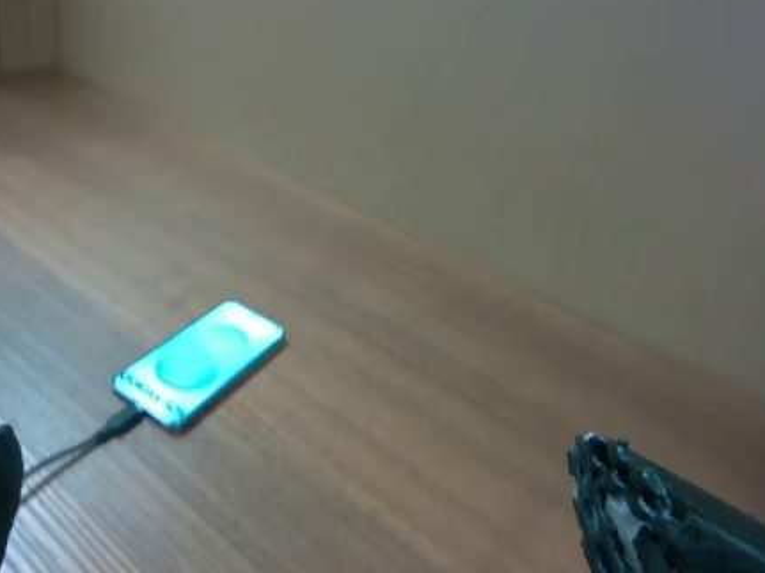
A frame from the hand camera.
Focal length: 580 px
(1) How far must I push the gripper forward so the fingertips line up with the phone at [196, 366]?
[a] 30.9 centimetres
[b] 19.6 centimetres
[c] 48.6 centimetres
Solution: [a] 30.9 centimetres
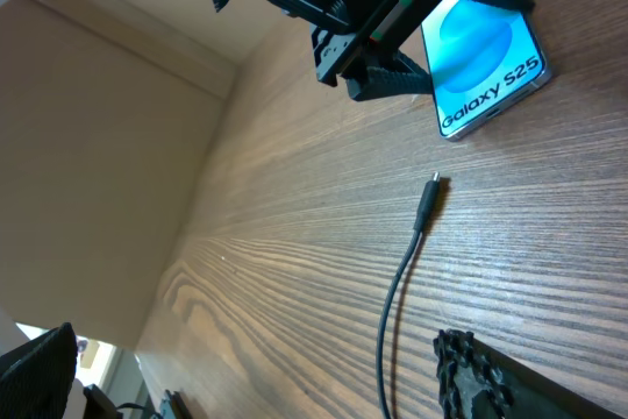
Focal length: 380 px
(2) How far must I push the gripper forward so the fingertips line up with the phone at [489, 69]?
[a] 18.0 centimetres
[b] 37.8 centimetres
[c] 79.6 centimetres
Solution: [a] 18.0 centimetres
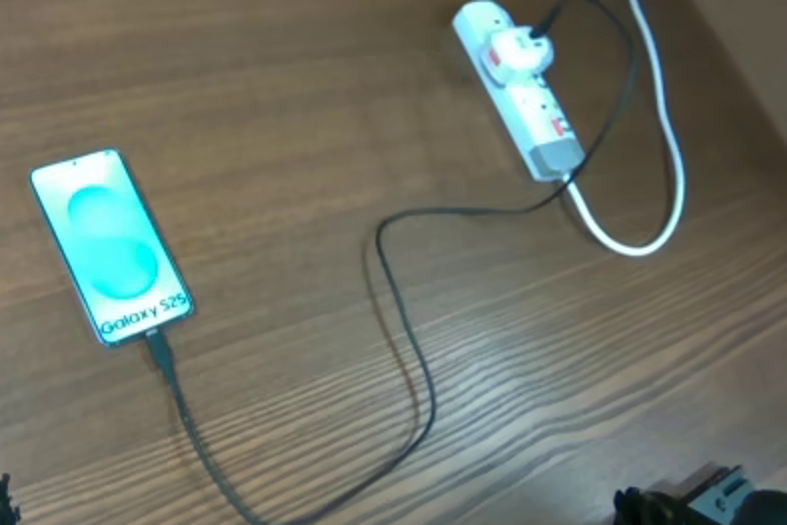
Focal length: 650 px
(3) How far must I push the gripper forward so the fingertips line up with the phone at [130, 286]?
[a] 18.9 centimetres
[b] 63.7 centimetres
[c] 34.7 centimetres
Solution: [c] 34.7 centimetres
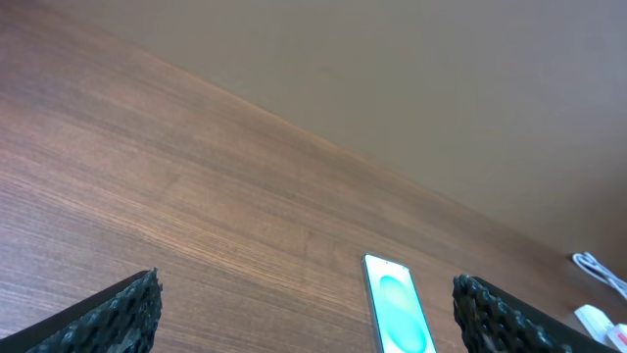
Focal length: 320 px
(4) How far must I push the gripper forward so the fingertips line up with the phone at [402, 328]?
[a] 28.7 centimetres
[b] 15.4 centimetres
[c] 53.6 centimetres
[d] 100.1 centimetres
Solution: [b] 15.4 centimetres
